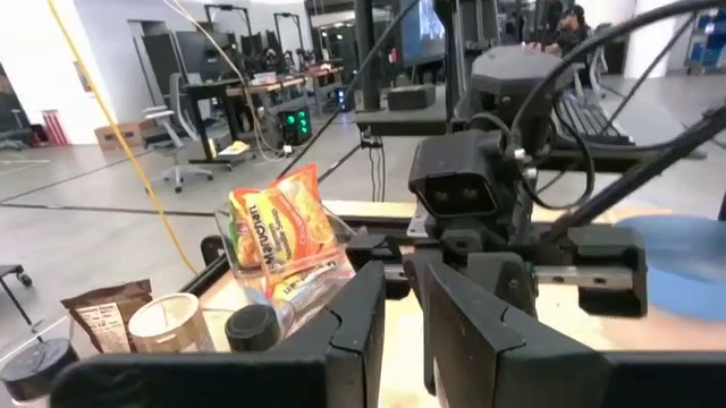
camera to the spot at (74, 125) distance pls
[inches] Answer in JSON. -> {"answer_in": 218.4}
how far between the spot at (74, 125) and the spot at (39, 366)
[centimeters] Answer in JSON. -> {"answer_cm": 687.6}
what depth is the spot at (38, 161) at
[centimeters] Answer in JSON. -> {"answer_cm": 525.1}
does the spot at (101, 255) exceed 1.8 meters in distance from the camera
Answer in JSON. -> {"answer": true}
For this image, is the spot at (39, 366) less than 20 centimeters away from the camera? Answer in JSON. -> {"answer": false}
